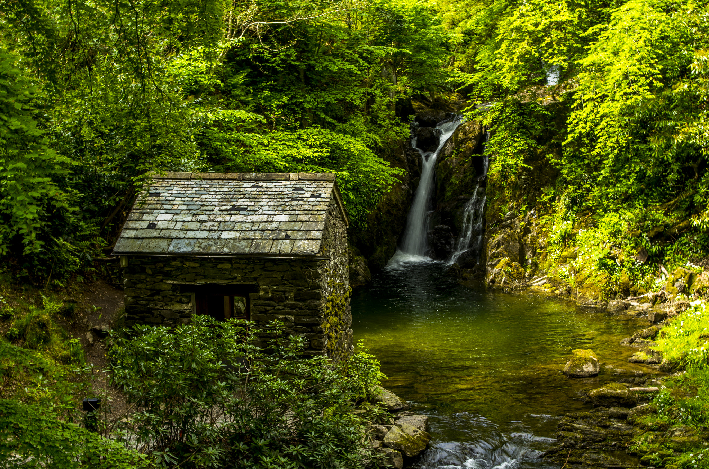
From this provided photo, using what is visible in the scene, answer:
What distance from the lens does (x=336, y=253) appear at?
994 cm

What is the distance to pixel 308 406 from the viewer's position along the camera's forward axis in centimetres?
525

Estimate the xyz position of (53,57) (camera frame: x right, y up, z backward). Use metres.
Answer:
(-3.13, 1.84, -5.18)

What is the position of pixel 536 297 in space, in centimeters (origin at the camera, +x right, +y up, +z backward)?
(641, -224, -1758)

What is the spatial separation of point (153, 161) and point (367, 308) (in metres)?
9.29

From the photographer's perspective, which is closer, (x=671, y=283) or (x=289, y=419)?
(x=289, y=419)

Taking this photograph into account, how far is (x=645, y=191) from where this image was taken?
16.5 metres

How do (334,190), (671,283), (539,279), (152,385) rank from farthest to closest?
(539,279), (671,283), (334,190), (152,385)

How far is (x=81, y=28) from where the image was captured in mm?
5172

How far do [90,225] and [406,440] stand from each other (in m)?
8.26

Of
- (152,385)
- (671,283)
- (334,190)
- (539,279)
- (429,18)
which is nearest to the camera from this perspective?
(152,385)

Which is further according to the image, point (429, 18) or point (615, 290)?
point (429, 18)

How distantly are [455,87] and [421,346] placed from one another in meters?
22.4

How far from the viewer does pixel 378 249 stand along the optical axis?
2359 cm

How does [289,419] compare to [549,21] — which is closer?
[289,419]

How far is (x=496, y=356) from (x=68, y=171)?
34.1 ft

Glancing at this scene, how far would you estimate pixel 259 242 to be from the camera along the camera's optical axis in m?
8.38

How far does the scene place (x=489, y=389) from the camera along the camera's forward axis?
10117 millimetres

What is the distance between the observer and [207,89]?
15.2m

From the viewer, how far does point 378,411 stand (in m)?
7.25

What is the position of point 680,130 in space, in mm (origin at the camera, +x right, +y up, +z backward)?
(9100, 2911, -13883)

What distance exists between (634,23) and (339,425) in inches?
666

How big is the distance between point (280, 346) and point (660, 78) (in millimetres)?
16637
